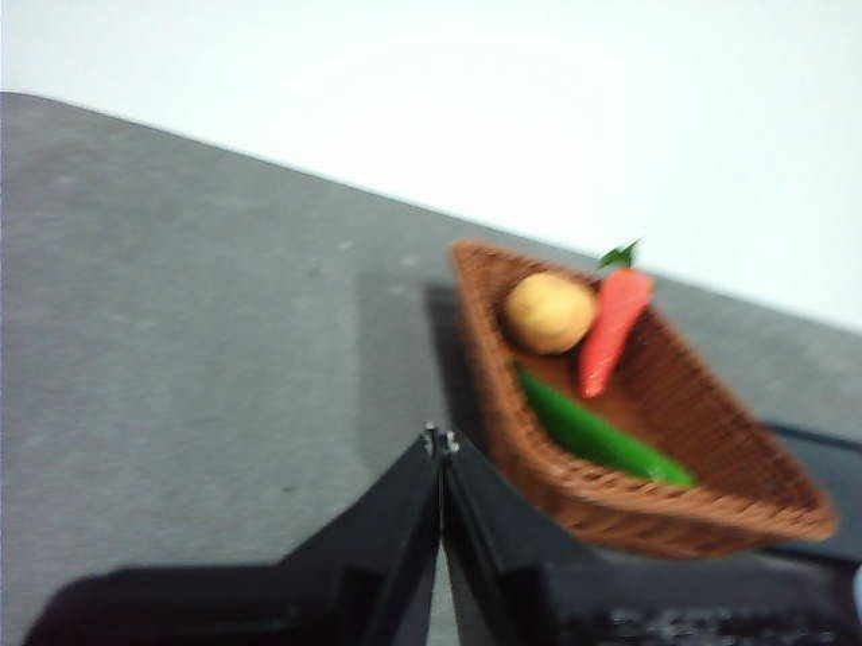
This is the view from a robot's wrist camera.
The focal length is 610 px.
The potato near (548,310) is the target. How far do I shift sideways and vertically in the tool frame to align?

8.0 cm right; 7.8 cm down

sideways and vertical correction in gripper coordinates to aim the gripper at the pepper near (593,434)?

9.1 cm right; 11.9 cm down

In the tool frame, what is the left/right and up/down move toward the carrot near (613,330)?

13.7 cm right; 10.4 cm down

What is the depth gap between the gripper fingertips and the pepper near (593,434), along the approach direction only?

20.7 cm

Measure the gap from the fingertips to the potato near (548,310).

33.6 cm

